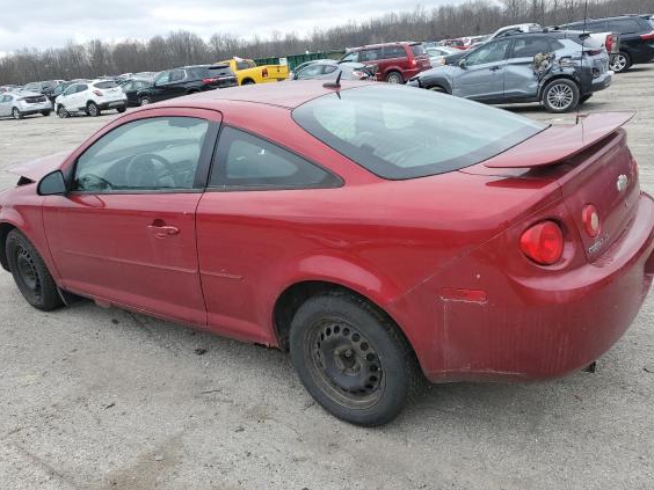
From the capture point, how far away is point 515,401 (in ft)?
9.88

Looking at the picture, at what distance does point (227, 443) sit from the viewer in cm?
292

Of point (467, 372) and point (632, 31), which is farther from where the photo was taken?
point (632, 31)

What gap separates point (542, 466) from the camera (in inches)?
101

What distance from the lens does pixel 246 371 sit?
11.8 feet

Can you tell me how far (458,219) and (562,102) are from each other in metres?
11.1

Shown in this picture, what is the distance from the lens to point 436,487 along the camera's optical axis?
8.20ft

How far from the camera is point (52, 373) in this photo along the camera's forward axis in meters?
3.76

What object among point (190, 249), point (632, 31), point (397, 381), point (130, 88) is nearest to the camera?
point (397, 381)

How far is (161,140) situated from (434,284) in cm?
199

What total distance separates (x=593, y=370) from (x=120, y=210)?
2628mm

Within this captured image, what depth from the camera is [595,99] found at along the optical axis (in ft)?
46.4

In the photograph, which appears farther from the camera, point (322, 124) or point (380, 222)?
point (322, 124)

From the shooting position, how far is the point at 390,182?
8.61 ft

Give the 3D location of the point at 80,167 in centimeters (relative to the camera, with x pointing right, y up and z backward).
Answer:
(-159, 50, -397)

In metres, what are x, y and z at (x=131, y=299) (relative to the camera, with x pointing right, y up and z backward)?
(-1.20, -0.34, -3.78)

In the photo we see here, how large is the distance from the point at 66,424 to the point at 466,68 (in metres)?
12.5

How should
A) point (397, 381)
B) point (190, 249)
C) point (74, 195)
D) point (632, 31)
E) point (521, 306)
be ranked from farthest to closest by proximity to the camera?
1. point (632, 31)
2. point (74, 195)
3. point (190, 249)
4. point (397, 381)
5. point (521, 306)

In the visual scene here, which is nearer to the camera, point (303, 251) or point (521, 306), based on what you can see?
point (521, 306)

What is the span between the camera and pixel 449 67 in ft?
46.6

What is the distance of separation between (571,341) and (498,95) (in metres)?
11.8

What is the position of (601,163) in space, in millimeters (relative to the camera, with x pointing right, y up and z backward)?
(1167, 345, -2634)

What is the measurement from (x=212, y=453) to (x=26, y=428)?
1.10 metres
